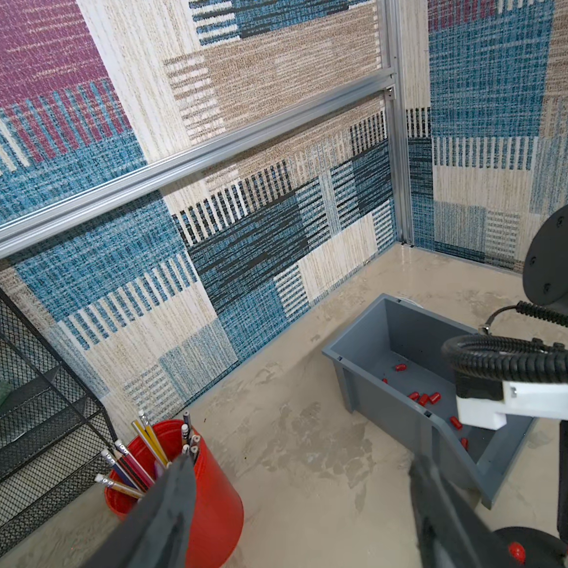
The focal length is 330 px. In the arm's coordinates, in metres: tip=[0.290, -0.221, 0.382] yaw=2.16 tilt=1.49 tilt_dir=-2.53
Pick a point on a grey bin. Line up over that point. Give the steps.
Grey bin: at (360, 332)
Spot straight below the gripper: below the picture
Offset right in the picture ~ 0.023 m
Offset up in the picture ~ 0.360 m
Picture right, in the arm's axes = (cos(yaw), sin(yaw)) = (cos(2.16), sin(2.16)) = (-0.556, 0.831)
Picture up, in the arm's axes = (-sin(yaw), cos(yaw)) = (-0.831, -0.556)
Move = offset right * picture right + offset up * picture up = 0.023 * (-0.556, 0.831) + 0.360 * (-0.831, -0.556) = (-0.312, -0.181) m
New position = tip + move = (0.290, -0.221) + (-0.312, -0.181) = (-0.022, -0.402) m
Length of the move = sqrt((-0.312)**2 + (-0.181)**2) = 0.361 m
Lined up already (within 0.02 m)? 0.361 >= 0.02, so no
